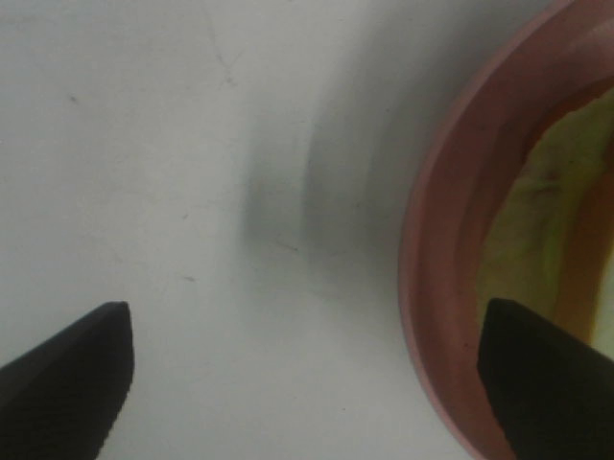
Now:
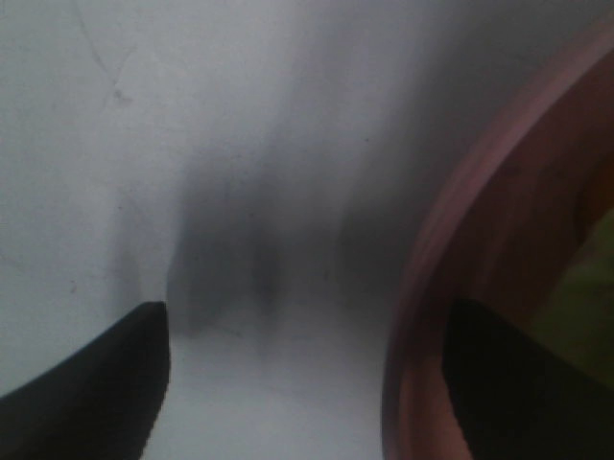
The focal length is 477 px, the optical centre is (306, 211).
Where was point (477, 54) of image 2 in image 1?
[457, 58]
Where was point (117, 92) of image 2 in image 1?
[229, 79]
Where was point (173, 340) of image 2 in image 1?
[250, 254]
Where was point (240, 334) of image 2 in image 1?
[297, 251]
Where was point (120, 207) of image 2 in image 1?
[223, 156]
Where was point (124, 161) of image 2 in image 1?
[228, 124]
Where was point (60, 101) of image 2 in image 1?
[192, 84]
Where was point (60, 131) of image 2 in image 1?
[190, 104]
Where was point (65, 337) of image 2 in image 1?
[175, 250]
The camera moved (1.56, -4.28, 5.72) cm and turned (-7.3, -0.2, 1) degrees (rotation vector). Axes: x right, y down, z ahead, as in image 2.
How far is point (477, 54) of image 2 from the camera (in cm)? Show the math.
In image 1: (457, 58)
Lens distortion: small
Corrected for the turn = (457, 58) rotated by (7.3, 0.2, -1) degrees = (463, -15)
Shift in y = -15 - 54 = -69 px
Pixels from centre = -15 - 211 = -226 px
Depth = (focal length * move down - pixels from centre * move ahead) / shift = (477 * (-4.28) - (-226) * 5.72) / (-69) = (-2041.56 - (-1292.72)) / (-69) = -748.84 / (-69) = 10.9 cm
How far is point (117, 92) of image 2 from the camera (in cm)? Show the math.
In image 1: (229, 79)
Lens distortion: small
Corrected for the turn = (229, 79) rotated by (7.3, 0.2, -1) degrees = (224, 12)
Shift in x = 224 - 117 = 107 px
Pixels from centre = 224 - 306 = -82 px
Depth = (focal length * move right - pixels from centre * move ahead) / shift = (477 * 1.56 - (-82) * 5.72) / 107 = (744.12 - (-469.04)) / 107 = 1213.16 / 107 = 11.3 cm
